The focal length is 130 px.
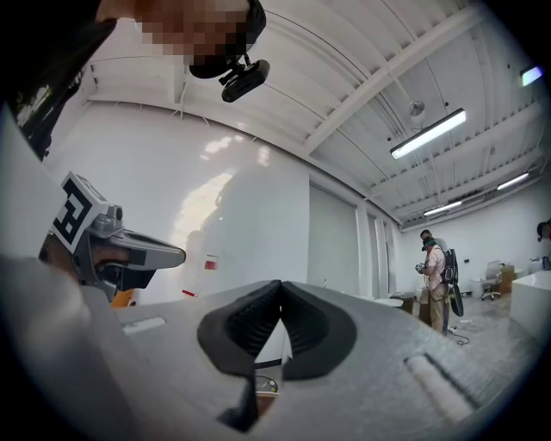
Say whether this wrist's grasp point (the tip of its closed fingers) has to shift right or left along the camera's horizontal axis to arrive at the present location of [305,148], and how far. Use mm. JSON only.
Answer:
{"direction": "right", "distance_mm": 389}

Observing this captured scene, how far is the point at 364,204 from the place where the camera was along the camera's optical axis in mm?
2643

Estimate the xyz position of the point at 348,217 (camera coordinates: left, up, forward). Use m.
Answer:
(-1.421, 0.004, 2.478)

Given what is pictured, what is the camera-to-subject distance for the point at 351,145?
66.22 inches

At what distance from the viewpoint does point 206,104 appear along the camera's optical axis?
124.2 centimetres

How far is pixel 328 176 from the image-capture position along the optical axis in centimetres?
217.9

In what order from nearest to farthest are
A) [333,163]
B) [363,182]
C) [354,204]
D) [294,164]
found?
[294,164] < [333,163] < [363,182] < [354,204]

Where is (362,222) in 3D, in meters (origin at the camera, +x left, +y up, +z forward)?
(-1.816, -0.108, 2.525)

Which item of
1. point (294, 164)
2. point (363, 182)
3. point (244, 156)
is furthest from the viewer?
point (363, 182)

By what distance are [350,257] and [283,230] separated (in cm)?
161.5

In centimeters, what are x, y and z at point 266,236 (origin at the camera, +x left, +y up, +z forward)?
(13.0, -19.8, 135.5)

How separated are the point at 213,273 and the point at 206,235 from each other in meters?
0.281

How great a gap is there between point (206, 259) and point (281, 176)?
133.8 cm

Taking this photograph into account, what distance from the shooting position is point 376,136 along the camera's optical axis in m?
1.419

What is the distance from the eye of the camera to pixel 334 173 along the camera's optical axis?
2.065 m

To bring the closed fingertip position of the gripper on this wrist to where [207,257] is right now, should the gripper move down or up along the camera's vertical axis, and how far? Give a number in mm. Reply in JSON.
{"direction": "down", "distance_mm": 220}

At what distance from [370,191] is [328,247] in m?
1.709

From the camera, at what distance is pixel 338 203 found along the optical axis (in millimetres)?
2431

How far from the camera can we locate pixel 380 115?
1.133 metres

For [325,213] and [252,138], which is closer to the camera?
[252,138]

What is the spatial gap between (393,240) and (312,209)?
10.228 feet

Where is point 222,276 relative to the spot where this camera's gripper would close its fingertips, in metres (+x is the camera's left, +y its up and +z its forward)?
(0.494, -0.467, 0.941)

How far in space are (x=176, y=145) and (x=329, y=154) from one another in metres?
2.142

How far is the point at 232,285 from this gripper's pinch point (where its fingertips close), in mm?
1188

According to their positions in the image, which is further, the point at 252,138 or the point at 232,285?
the point at 252,138

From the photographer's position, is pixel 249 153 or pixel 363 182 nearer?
pixel 249 153

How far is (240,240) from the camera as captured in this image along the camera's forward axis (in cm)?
121.8
